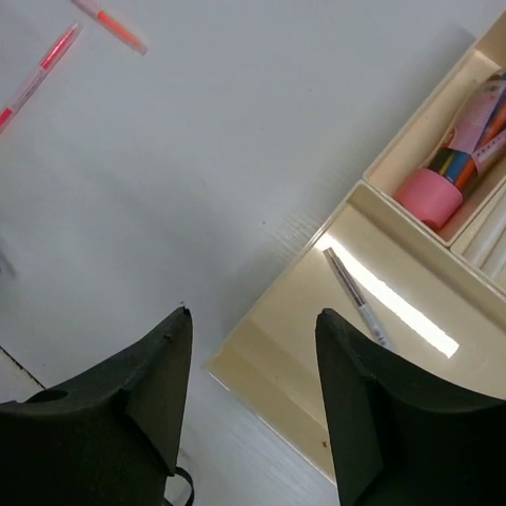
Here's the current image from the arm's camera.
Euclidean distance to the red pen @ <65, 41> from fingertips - 362mm
